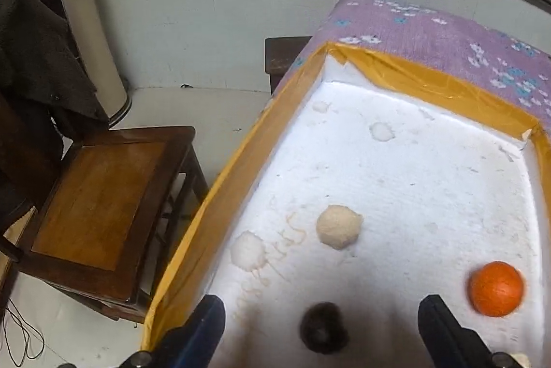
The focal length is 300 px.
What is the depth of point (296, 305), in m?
0.153
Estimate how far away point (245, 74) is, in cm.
140.1
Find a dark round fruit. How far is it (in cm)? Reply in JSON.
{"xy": [322, 327], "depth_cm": 13.2}
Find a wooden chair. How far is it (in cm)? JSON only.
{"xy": [102, 203], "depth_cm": 50.8}
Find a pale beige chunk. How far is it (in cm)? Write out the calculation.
Location: (339, 226)
Edge pixels: (318, 217), (358, 236)
Span in the image = √((358 − 318)² + (236 − 217)²) = 44 px
Actual span ≈ 2.5 cm
Depth = focal length × actual span ÷ span in the image = 300 × 2.5 ÷ 44 = 17.0 cm
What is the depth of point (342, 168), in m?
0.207
